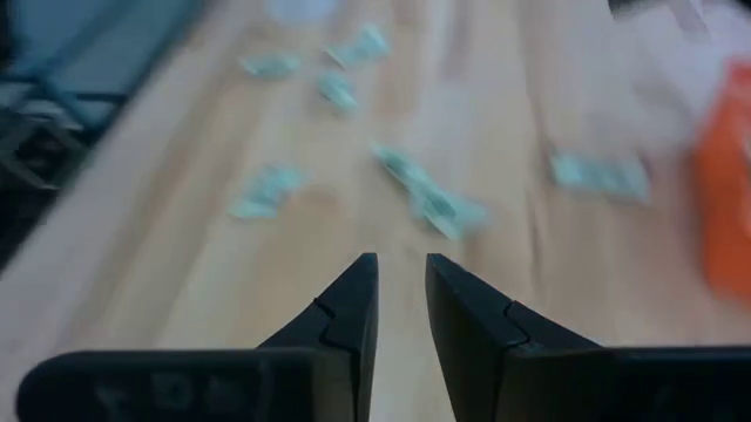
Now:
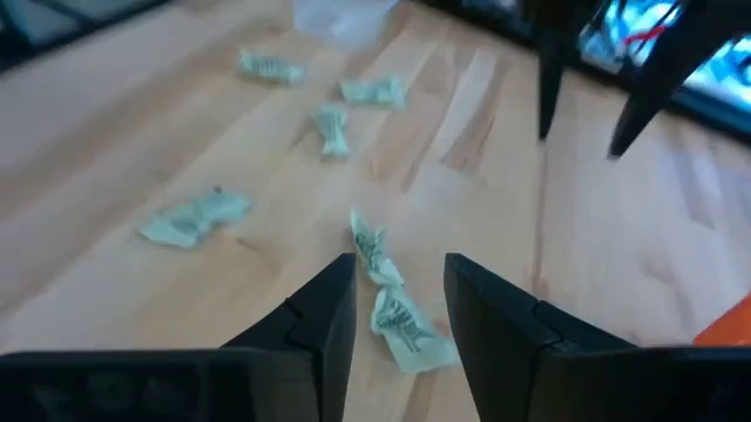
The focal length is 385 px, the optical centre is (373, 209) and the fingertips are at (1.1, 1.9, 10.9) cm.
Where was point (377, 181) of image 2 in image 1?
[387, 115]
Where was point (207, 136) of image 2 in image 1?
[247, 135]
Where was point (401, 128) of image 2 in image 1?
[393, 66]
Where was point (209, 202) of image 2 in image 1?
[270, 178]
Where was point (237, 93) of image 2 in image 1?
[252, 94]
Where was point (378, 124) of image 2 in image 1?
[373, 72]
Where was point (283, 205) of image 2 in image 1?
[324, 161]
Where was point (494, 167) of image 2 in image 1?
[481, 66]
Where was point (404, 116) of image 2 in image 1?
[392, 56]
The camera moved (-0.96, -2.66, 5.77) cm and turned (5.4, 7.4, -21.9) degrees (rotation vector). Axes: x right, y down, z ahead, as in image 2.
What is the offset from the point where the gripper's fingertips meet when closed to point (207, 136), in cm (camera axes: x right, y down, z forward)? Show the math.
In image 1: (247, 135)
Lens distortion: small
Without the rotation = (247, 135) rotated by (-5.4, -7.4, 21.9) degrees = (225, 117)
Shift in y = 117 − 136 = -19 px
Pixels from centre = 117 − 209 = -92 px
Depth = (focal length × move down − pixels from centre × move ahead) / shift = (385 × (-2.66) − (-92) × 5.77) / (-19) = (-1024.1 − (-530.84)) / (-19) = -493.26 / (-19) = 26.0 cm
Right of the camera = (x − centre x) × depth / focal length = (207 − 373) × 26.0 / 385 = -11.2 cm
Down from the camera = (y − centre y) × depth / focal length = (136 − 209) × 26.0 / 385 = -4.9 cm
Offset = (right, down, depth) − fingertips = (-11.2, -4.9, 26.0) − (1.1, 1.9, 10.9) = (-12.3, -6.8, 15.1) cm
Would the fingertips close on that exact spot? no
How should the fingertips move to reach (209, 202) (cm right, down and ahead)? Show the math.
In image 1: (270, 178)
Lens distortion: small
Without the rotation = (270, 178) rotated by (-5.4, -7.4, 21.9) degrees = (230, 166)
Shift in y = 166 − 202 = -36 px
Pixels from centre = 166 − 209 = -43 px
Depth = (focal length × move down − pixels from centre × move ahead) / shift = (385 × (-2.66) − (-43) × 5.77) / (-36) = (-1024.1 − (-248.11)) / (-36) = -775.99 / (-36) = 21.6 cm
Right of the camera = (x − centre x) × depth / focal length = (209 − 373) × 21.6 / 385 = -9.2 cm
Down from the camera = (y − centre y) × depth / focal length = (202 − 209) × 21.6 / 385 = -0.4 cm
Offset = (right, down, depth) − fingertips = (-9.2, -0.4, 21.6) − (1.1, 1.9, 10.9) = (-10.3, -2.3, 10.7) cm
Would the fingertips close on that exact spot? no
